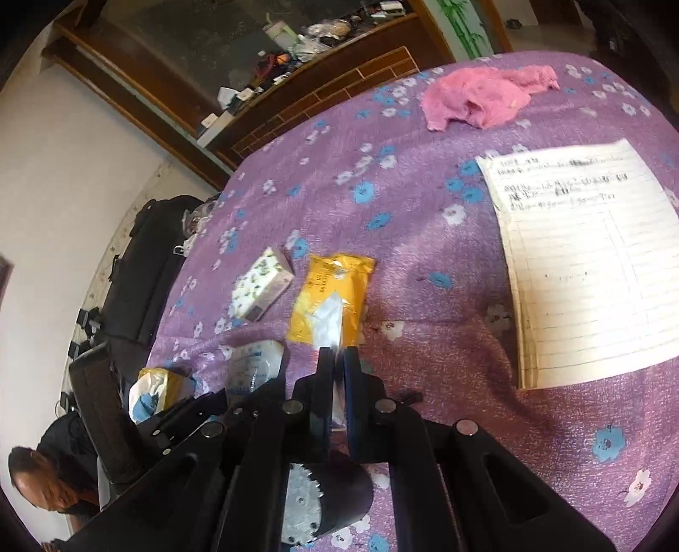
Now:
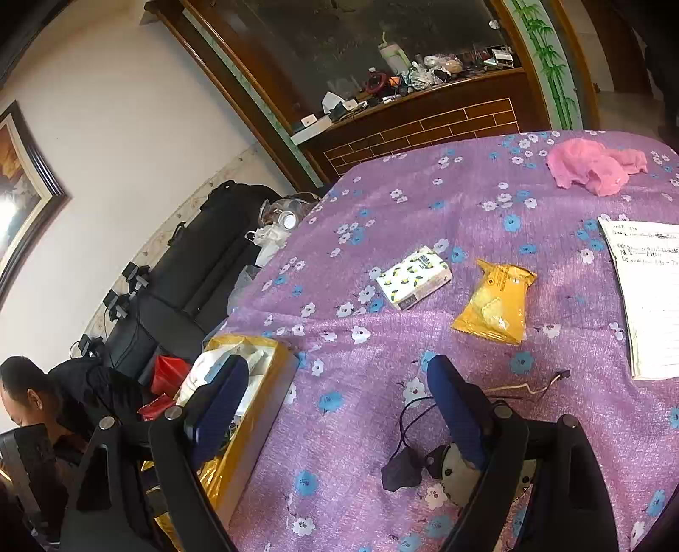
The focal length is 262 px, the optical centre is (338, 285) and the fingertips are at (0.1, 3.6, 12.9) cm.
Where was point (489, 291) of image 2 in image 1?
[308, 295]
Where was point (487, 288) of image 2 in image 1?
[306, 292]
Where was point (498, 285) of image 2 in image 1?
[318, 285]
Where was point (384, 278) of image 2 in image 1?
[236, 291]
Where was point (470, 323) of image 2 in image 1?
[300, 332]
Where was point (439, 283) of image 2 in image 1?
[280, 287]
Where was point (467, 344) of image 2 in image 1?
[303, 355]
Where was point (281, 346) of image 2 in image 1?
[176, 372]
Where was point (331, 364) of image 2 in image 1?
[212, 383]
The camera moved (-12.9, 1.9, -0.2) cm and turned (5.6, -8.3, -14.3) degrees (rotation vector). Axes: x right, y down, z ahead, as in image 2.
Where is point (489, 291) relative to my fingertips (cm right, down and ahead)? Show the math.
Match in image 1: (308, 295)
Lens distortion: too large to triangulate
Depth by eye ≈ 20.1 cm
Right of the camera ≈ 13.2 cm
Down from the camera ≈ 0.5 cm
From the fingertips = (right, down, depth) - fingertips = (13.2, 0.5, 20.1) - (0.1, 3.6, 12.9) = (13.1, -3.1, 7.2) cm
Is that point where the fingertips would close? no
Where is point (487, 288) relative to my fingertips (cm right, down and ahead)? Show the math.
Match in image 1: (306, 292)
Lens distortion: too large to triangulate
Depth by eye ≈ 20.3 cm
Right of the camera ≈ 13.1 cm
Down from the camera ≈ 0.3 cm
From the fingertips = (right, down, depth) - fingertips = (13.1, 0.3, 20.3) - (0.1, 3.6, 12.9) = (13.0, -3.3, 7.4) cm
Is that point where the fingertips would close? no
